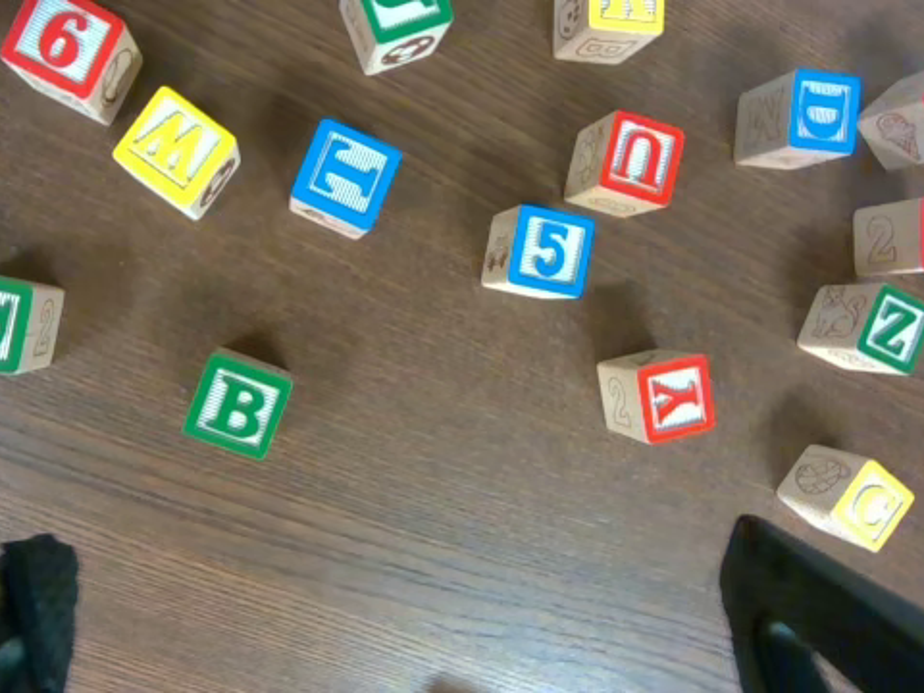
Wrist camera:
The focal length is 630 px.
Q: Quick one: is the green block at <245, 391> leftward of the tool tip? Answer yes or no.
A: yes
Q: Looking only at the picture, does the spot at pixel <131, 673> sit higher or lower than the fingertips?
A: lower
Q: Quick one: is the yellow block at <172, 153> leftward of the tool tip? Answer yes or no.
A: yes
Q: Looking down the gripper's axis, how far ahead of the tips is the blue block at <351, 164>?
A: about 6.0 inches
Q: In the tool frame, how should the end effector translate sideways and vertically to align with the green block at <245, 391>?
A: left 1.8 inches and down 1.5 inches
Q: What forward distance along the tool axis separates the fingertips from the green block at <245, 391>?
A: about 4.6 inches
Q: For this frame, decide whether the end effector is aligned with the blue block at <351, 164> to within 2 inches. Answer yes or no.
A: yes
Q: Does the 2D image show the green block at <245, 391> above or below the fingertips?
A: above
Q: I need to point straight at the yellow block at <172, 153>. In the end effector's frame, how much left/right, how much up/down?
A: left 2.7 inches and up 1.5 inches
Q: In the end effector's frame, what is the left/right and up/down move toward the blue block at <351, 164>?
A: left 0.4 inches and up 1.3 inches
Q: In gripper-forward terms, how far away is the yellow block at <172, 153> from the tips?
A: about 5.7 inches
